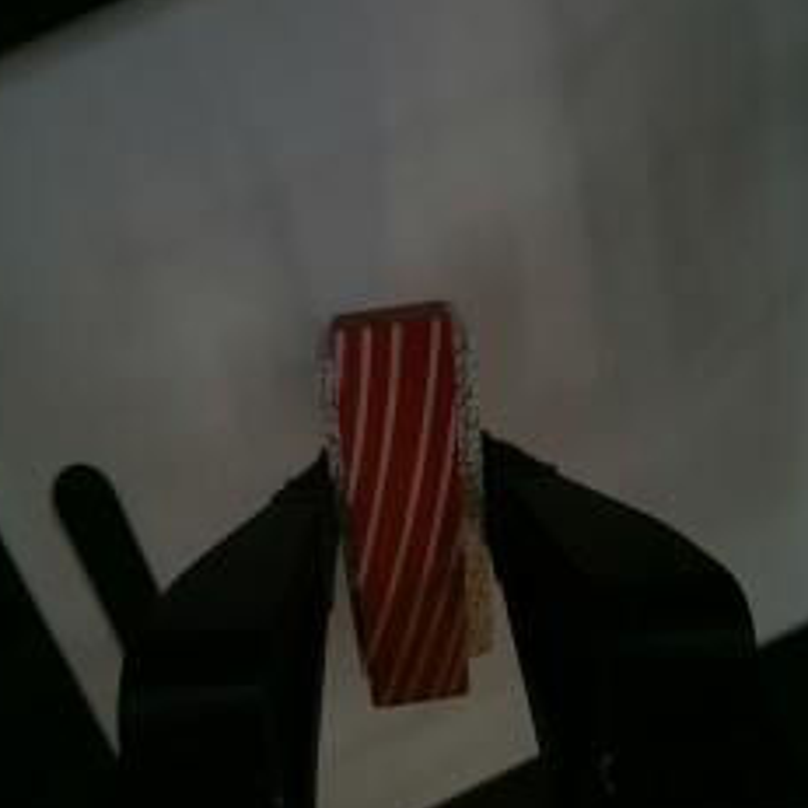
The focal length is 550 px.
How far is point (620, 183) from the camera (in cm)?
19.1
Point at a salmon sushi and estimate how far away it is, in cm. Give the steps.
Pixel: (404, 508)
Edges: (340, 512), (479, 496)
Size in pixels = sqrt((479 - 340)**2 + (512 - 496)**2) = 140 px
Physical size ~ 2.9 cm
Depth = focal length * physical size / size in pixels = 550 * 2.9 / 140 = 11.4 cm
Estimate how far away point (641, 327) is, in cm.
20.7
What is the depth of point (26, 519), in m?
0.200
